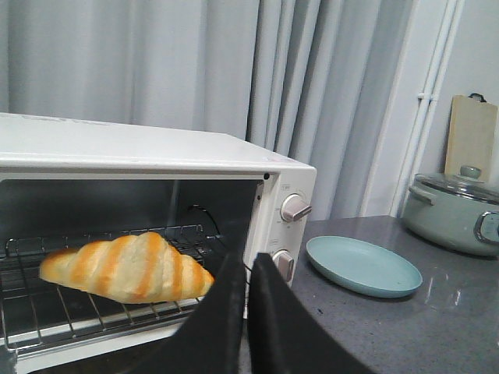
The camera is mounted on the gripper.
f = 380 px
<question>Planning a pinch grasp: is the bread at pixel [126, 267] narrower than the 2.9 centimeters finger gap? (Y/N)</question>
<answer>N</answer>
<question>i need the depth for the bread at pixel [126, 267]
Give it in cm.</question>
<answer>around 33.8 centimeters</answer>
